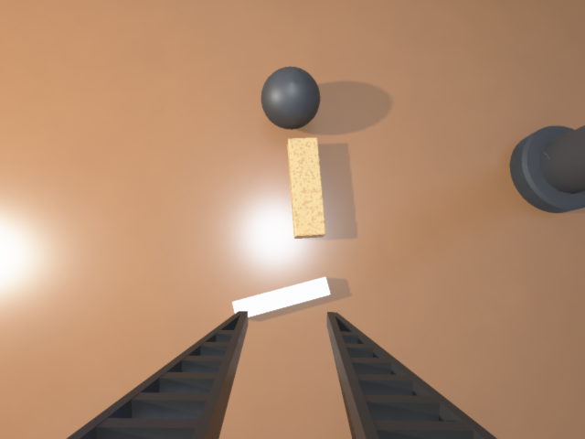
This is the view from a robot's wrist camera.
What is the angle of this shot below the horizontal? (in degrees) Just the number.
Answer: 79
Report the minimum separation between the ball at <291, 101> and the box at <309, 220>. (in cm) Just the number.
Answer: 0.9
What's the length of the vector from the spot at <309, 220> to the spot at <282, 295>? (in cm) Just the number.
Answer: 7.2
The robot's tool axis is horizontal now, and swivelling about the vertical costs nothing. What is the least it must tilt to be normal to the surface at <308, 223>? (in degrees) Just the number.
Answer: 90
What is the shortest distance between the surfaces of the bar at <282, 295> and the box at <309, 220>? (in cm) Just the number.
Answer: 3.8
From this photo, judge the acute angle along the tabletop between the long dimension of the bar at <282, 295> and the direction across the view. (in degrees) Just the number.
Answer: 15
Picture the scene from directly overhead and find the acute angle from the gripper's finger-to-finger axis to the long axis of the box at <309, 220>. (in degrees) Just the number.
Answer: 85
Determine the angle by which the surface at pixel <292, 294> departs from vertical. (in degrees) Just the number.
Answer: 90
